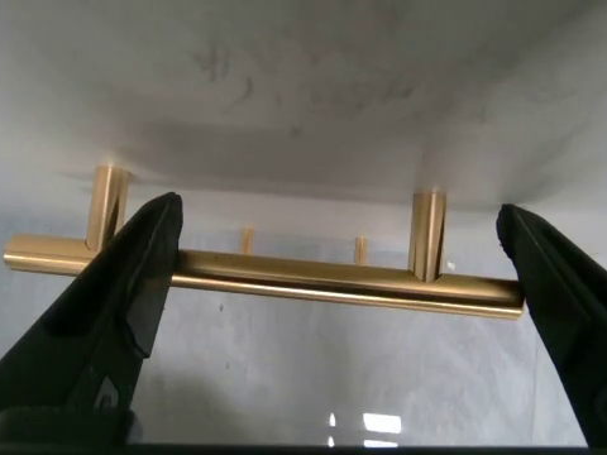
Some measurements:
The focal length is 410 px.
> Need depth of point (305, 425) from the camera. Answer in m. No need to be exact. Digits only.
0.50
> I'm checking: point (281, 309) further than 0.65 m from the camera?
no
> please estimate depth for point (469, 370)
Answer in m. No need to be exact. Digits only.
0.50
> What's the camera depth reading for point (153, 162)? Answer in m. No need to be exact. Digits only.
0.14
